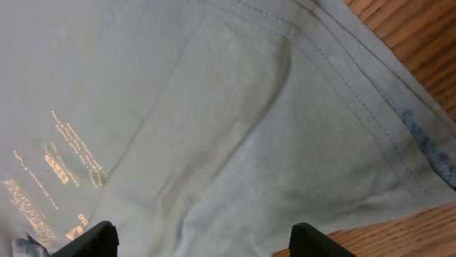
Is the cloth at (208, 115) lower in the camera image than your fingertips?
no
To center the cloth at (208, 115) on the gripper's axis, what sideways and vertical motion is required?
right by 0.3 centimeters, then up by 0.4 centimeters
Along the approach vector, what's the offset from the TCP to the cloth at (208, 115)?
11.2 centimeters
